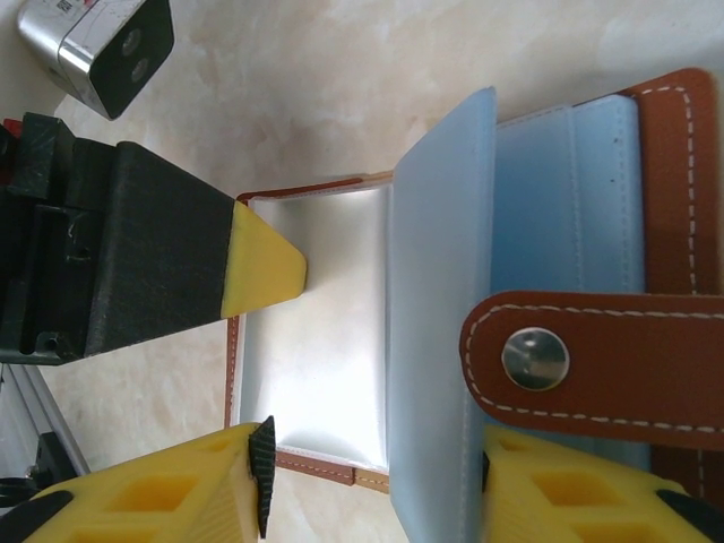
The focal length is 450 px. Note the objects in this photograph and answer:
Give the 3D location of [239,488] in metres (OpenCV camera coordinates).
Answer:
(-0.021, 0.036, 0.076)

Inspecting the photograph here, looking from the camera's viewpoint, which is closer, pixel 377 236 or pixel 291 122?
pixel 377 236

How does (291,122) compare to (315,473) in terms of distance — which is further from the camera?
(291,122)

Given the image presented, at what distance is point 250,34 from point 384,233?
0.132 metres

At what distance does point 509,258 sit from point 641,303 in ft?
0.137

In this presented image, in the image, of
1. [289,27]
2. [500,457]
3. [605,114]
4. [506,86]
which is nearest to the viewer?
[500,457]

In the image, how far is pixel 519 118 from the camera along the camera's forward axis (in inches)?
4.39

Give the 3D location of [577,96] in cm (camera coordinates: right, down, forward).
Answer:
(5.4, -4.5, 11.1)

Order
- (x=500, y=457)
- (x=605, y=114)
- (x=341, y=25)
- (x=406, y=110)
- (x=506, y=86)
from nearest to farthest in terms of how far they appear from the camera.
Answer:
(x=500, y=457) → (x=605, y=114) → (x=506, y=86) → (x=406, y=110) → (x=341, y=25)

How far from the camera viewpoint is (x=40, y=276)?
0.394ft

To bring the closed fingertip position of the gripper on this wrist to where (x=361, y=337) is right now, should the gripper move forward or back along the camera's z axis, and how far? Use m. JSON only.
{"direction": "forward", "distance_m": 0.058}

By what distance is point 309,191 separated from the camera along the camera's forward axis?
0.575ft

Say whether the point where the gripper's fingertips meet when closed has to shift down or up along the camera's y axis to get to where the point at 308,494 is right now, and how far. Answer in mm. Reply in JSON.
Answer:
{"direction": "down", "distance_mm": 48}

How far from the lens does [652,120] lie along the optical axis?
0.300ft

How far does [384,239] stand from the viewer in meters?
0.148

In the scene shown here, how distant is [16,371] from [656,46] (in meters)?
0.607

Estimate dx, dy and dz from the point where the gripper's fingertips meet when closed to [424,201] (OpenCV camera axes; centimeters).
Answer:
(1.4, -5.3, 1.1)

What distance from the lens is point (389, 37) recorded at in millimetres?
152

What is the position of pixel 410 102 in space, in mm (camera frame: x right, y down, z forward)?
(16, -57, 146)

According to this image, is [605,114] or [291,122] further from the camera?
[291,122]

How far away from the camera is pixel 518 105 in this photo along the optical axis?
12.1 cm

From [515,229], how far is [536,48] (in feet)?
0.178

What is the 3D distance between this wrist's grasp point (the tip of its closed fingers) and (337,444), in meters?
0.067

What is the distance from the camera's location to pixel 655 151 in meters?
0.090

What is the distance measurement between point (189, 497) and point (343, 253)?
0.349 ft

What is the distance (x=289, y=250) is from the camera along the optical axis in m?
0.153

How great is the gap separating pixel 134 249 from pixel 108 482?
70 mm
